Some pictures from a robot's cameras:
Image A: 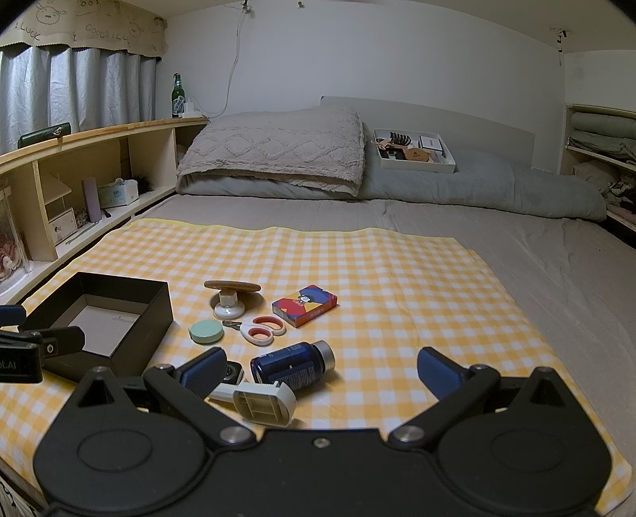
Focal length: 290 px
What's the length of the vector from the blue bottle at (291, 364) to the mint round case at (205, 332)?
~16.5 centimeters

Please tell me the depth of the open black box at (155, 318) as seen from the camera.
~37.3 centimeters

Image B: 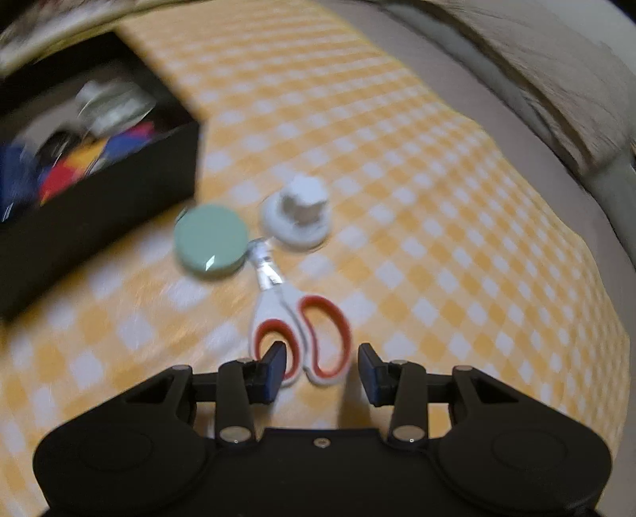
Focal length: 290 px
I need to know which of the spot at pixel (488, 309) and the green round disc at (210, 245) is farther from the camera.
the spot at pixel (488, 309)

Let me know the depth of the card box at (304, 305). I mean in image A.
~46.9 centimeters

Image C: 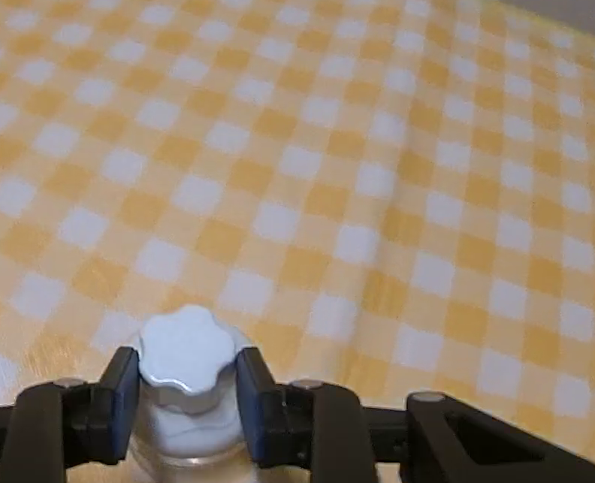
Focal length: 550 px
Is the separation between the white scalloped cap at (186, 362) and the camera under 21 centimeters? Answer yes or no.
yes

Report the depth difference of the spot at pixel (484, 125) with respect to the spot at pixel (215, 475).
~12.8 centimeters

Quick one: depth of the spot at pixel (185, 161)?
~27.0 centimeters

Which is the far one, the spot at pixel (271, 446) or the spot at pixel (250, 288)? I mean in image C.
the spot at pixel (250, 288)

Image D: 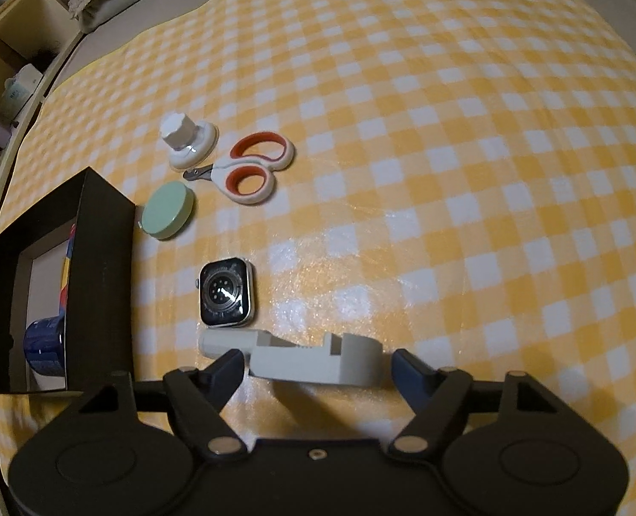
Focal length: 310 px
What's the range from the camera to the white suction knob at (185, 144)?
~24.9 centimeters

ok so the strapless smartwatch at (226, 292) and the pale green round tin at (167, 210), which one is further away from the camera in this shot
the pale green round tin

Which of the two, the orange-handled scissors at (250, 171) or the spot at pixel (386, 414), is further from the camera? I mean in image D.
the orange-handled scissors at (250, 171)

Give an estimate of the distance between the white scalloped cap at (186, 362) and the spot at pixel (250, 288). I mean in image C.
~11.2 centimeters

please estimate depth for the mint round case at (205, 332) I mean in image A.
~40.6 centimeters

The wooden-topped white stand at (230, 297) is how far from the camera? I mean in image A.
~45.8 centimeters

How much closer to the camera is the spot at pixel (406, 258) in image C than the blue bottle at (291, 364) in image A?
5.8 centimeters

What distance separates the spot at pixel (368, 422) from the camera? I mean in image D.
~15.6 centimeters

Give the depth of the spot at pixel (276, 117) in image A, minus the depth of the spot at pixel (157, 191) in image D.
81.0 centimeters

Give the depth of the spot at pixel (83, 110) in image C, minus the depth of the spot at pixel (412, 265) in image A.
-36.0 centimeters

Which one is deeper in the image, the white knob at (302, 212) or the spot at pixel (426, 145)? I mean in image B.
the spot at pixel (426, 145)

